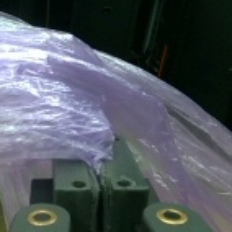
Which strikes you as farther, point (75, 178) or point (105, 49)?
point (105, 49)

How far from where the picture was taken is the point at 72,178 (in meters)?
0.082

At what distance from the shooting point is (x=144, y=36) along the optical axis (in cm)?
211.4

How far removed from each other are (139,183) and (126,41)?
1607 mm

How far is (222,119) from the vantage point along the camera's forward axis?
1.735m

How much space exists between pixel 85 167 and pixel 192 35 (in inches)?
77.60

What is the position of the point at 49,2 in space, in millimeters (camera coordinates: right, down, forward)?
(-300, -510, 1591)

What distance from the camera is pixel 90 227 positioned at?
7.8cm

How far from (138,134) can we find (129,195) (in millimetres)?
65

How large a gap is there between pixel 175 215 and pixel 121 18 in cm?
162.3

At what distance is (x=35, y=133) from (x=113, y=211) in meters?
0.033

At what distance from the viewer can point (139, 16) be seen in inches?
80.51

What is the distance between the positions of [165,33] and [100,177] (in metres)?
2.112

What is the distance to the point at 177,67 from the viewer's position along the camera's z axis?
2051mm

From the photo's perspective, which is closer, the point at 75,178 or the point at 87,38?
the point at 75,178

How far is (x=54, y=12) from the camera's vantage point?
163.0 centimetres

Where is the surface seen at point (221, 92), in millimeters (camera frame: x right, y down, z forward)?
(472, -106, 1744)

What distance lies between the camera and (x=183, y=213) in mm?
73

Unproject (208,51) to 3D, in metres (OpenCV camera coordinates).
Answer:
(0.438, -0.313, 1.851)

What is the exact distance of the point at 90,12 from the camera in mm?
1677
